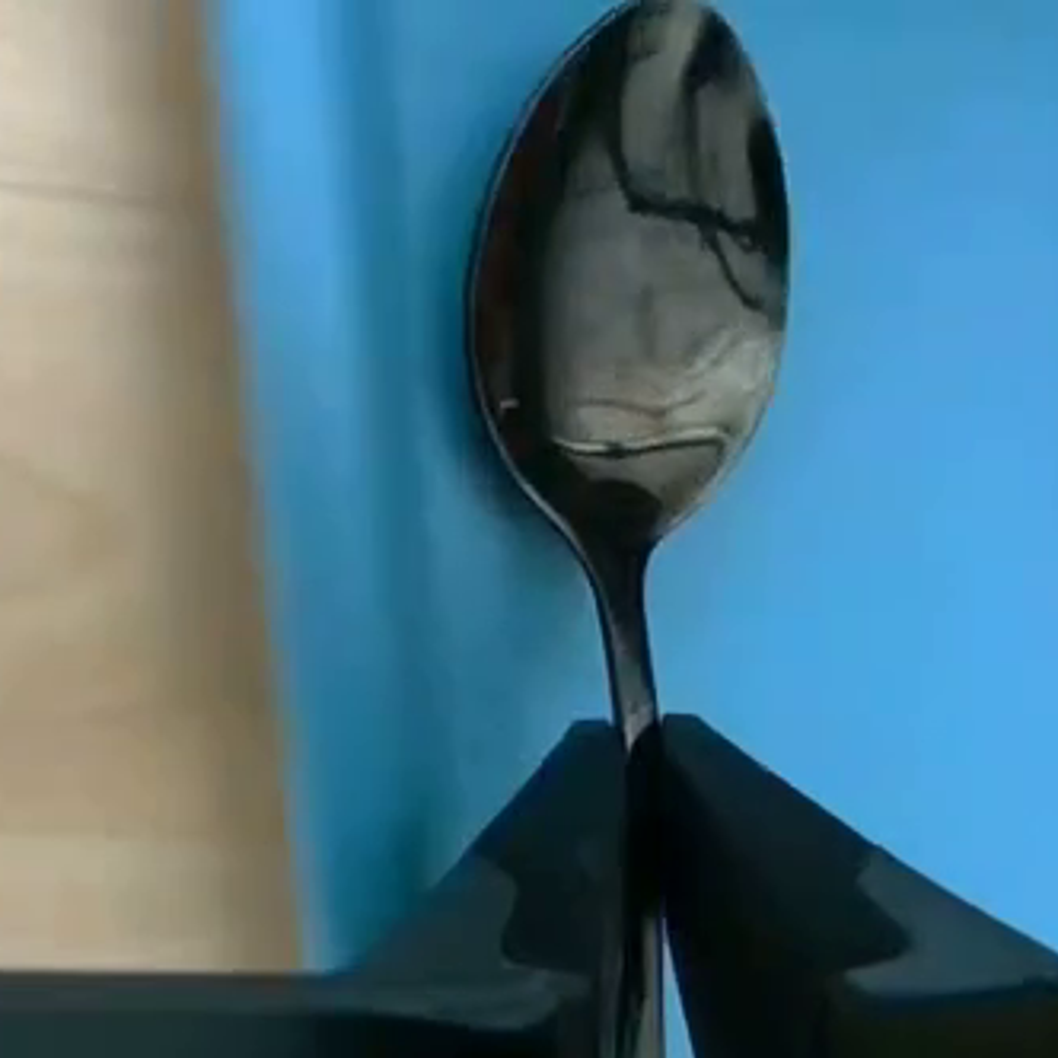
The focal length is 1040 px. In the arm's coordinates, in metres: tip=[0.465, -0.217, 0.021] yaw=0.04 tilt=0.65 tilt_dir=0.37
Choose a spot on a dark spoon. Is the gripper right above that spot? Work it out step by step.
Dark spoon: pixel (635, 272)
Where the gripper would land: (550, 737)
Offset right in the picture ≈ 0.002 m
Offset up in the picture ≈ 0.051 m
Picture right, in the arm's axes = (cos(yaw), sin(yaw)) = (cos(0.04), sin(0.04)) = (0.999, 0.040)
Picture up, in the arm's axes = (-sin(yaw), cos(yaw)) = (-0.040, 0.999)
Move = offset right × picture right + offset up × picture up = 0.002 × (0.999, 0.040) + 0.051 × (-0.040, 0.999) = (0.000, 0.051) m
Goal = tip + move = (0.465, -0.217) + (0.000, 0.051) = (0.465, -0.166) m
Distance to move = √(0.000² + 0.051²) = 0.051 m
Lined up (within 0.02 m)? 0.051 ≥ 0.02, so no
